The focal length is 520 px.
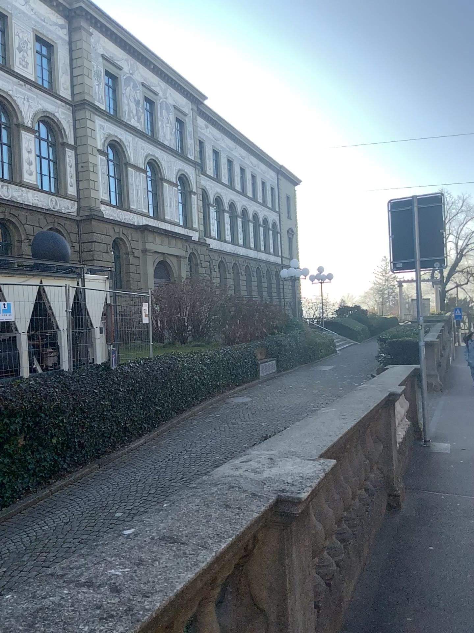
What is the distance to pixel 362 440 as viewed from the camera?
405 cm

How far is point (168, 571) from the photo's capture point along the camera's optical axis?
119 cm

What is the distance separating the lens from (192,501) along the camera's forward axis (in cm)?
164

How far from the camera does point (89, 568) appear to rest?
1.17 metres

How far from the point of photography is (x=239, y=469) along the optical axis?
1996 mm

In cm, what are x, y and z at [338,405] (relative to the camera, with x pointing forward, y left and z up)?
(362, -71, -66)

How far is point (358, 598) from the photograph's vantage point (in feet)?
10.2

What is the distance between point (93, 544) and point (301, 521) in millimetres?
921

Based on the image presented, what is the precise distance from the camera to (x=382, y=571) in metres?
3.44

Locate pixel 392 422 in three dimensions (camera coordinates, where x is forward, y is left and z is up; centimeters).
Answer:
(486, -145, -105)

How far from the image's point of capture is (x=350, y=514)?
3543 mm

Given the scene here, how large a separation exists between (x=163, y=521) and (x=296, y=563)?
79 cm

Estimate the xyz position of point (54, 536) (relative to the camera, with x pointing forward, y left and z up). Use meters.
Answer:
(1.43, 0.50, -0.62)

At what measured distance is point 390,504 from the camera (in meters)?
4.66
